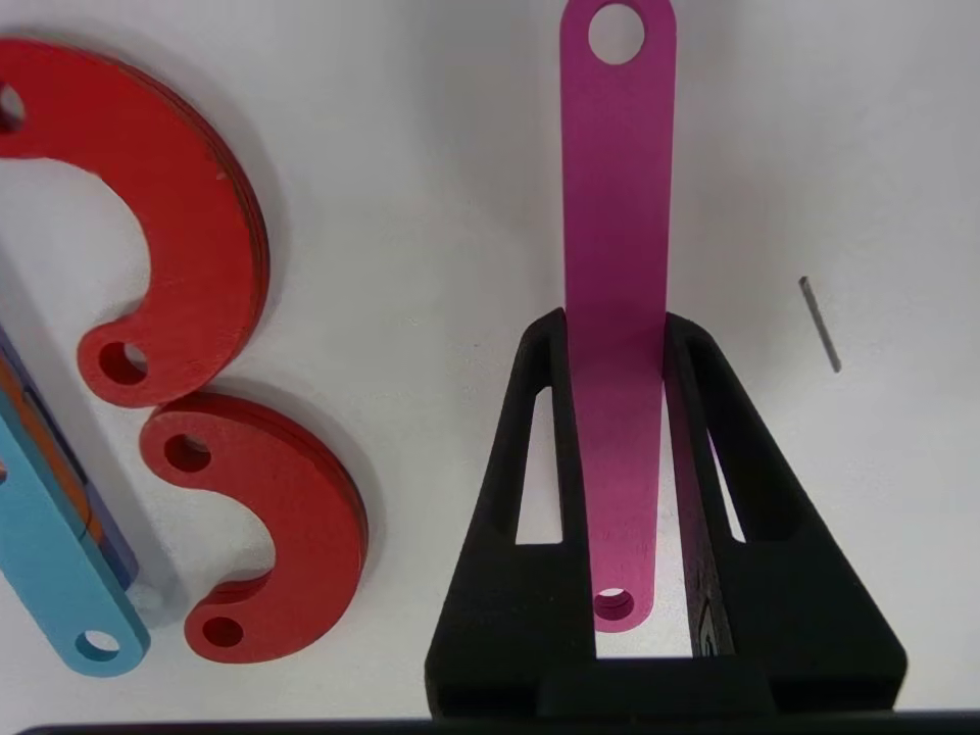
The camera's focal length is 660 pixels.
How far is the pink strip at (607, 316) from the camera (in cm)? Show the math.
Real span ≈ 1.8 cm
Endpoints: (565, 316), (667, 316)
Apparent span = 667 − 565 = 102 px
Depth = focal length × real span ÷ apparent span = 660 × 1.8 ÷ 102 = 11.6 cm
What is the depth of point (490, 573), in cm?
7.7
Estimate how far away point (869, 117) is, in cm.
13.1
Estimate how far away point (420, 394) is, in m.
0.149
